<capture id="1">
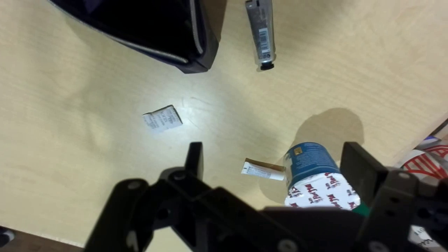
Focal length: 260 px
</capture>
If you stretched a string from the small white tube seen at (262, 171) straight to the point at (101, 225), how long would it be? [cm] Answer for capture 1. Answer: about 34.8 cm
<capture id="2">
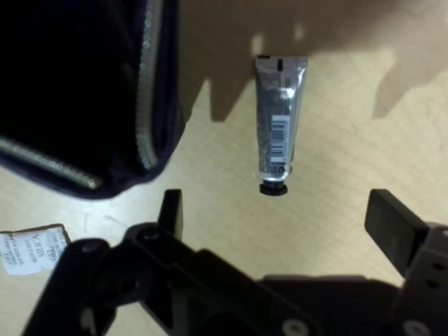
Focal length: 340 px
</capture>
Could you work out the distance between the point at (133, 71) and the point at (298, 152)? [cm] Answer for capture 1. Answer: about 25.7 cm
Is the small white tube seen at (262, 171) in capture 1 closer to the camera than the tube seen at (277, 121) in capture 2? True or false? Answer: false
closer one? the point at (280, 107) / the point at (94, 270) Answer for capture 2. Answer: the point at (94, 270)
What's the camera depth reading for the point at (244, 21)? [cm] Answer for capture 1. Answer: about 30.5 cm
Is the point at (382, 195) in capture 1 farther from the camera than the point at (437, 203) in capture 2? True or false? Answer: false
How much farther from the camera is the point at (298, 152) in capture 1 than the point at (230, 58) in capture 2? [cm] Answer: 18.0 cm
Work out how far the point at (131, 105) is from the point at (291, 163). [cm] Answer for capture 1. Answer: about 24.2 cm
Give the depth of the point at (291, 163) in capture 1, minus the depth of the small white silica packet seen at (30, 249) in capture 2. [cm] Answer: 13.8 cm
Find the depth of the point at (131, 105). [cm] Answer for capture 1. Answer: about 36.7 cm
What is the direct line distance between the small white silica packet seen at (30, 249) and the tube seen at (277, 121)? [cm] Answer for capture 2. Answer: about 18.6 cm
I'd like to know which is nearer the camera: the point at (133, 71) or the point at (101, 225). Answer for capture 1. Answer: the point at (101, 225)
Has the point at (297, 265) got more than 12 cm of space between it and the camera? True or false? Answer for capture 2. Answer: true
